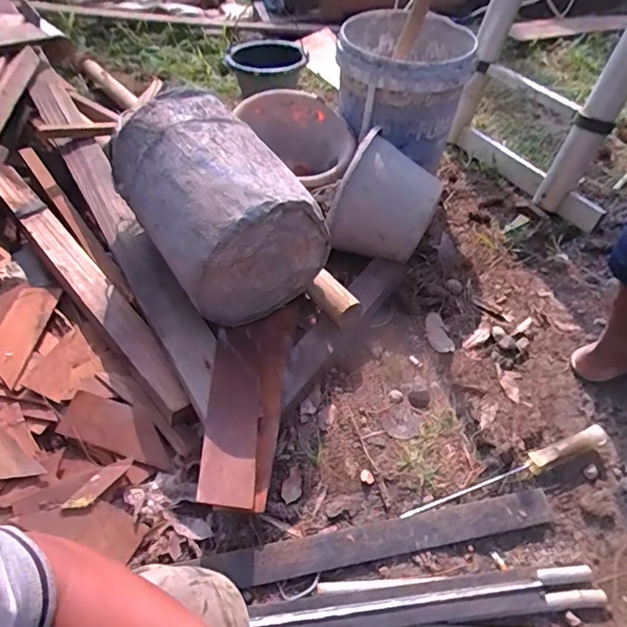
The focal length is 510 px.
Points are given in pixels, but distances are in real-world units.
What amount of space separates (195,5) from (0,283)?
1579 mm

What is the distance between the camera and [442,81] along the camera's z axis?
1.080 metres

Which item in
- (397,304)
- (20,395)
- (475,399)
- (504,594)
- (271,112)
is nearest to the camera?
(504,594)

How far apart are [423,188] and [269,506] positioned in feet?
2.177

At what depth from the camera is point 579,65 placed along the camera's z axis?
6.196 ft

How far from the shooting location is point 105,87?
5.309 ft

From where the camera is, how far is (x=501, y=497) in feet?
2.591

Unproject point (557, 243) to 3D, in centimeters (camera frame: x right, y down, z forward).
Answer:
(57.8, -16.7, 123.4)

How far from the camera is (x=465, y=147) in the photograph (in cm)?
149.1

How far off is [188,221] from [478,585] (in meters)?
0.666

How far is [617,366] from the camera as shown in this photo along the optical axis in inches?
36.20

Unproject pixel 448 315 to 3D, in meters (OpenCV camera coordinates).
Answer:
(0.279, 0.005, 1.071)

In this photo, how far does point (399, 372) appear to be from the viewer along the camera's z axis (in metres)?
0.965

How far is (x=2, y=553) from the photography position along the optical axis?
27.3 cm

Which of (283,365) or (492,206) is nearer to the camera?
(283,365)

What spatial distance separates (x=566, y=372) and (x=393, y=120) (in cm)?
62.8

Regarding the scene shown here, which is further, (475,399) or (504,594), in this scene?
(475,399)

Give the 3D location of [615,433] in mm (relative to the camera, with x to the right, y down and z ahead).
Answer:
(520, 207, 889)

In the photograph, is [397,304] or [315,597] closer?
[315,597]

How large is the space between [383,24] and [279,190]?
2.261ft

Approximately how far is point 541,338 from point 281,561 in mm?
666

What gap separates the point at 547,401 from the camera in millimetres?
930

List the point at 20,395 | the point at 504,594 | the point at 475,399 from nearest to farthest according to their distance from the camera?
1. the point at 504,594
2. the point at 20,395
3. the point at 475,399
